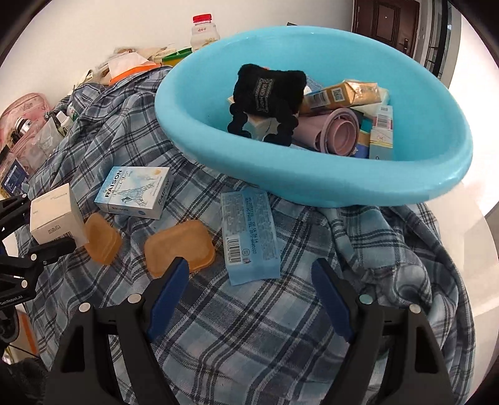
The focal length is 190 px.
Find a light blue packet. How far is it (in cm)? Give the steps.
Location: (249, 237)
Opposite edges: (222, 239), (275, 230)
Size in pixels = sqrt((275 - 222)^2 + (239 - 230)^2) = 54 px
Real size ≈ 4.3 cm
Distance = focal length * real size / size in pixels = 190 * 4.3 / 54 = 15.1 cm
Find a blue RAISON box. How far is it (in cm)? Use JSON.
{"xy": [134, 193], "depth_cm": 17.6}
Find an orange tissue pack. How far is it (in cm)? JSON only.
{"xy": [131, 70], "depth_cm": 30.2}
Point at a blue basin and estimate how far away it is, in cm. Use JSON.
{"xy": [312, 174], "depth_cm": 6.7}
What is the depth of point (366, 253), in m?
0.127
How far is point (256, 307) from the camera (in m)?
0.136
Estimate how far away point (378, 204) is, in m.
0.065
